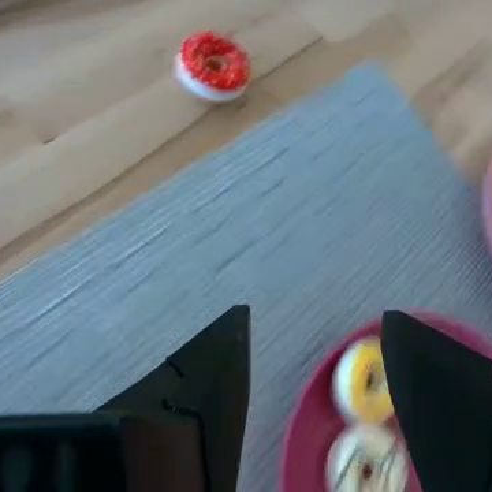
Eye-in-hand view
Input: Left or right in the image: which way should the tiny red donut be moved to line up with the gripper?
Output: Right
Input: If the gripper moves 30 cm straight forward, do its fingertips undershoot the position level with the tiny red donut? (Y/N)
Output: N
